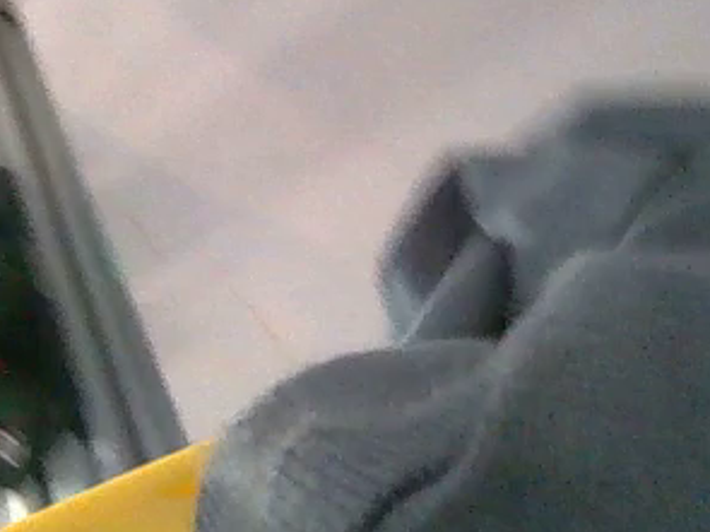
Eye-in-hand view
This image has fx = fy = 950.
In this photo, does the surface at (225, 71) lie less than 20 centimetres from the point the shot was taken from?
no
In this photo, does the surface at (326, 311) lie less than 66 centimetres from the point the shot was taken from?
yes
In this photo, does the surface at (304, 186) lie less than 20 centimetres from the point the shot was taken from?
no
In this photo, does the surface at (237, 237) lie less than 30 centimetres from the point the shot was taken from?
no
